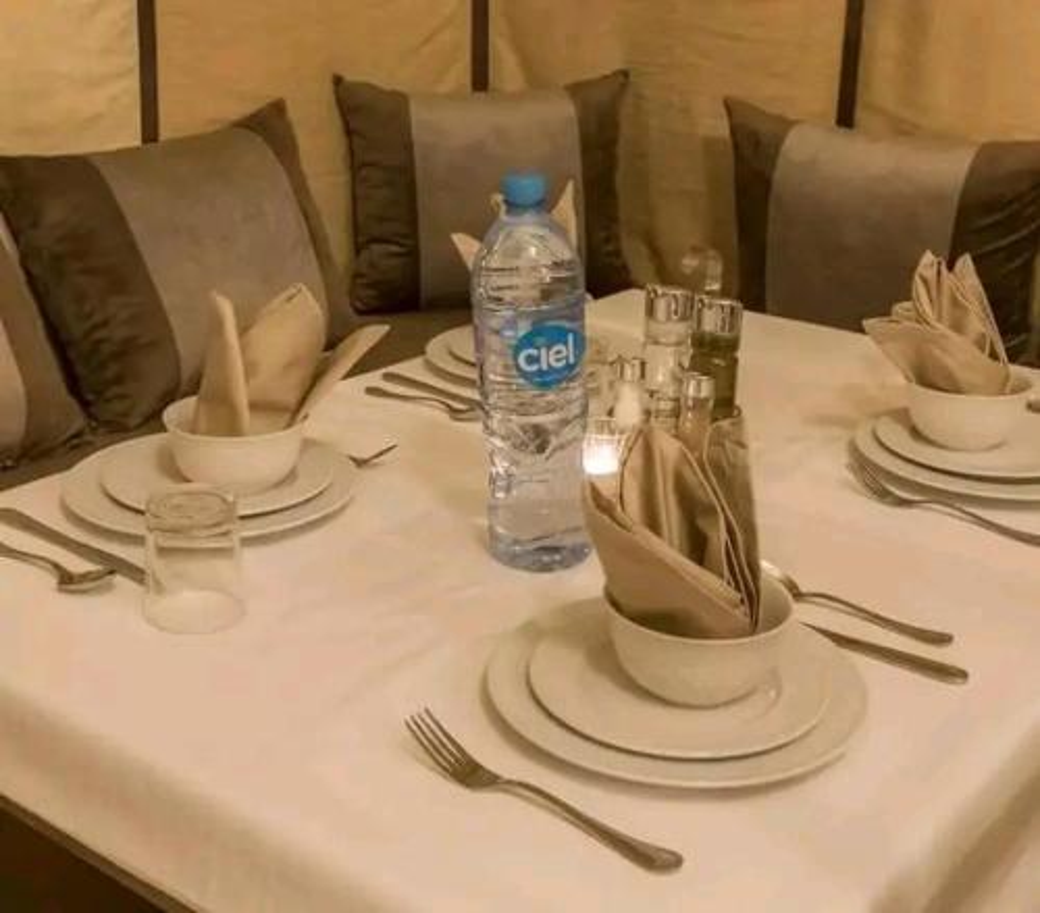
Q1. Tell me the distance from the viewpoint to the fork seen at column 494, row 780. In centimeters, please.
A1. 161.3 centimeters

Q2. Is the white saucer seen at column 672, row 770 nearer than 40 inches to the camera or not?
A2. No

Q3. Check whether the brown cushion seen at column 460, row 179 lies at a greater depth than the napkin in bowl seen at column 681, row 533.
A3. Yes

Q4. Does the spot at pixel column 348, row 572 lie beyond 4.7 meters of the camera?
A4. No

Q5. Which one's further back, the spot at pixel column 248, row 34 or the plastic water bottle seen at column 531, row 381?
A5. The spot at pixel column 248, row 34

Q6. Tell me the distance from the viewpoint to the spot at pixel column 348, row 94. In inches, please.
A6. 135.8 inches

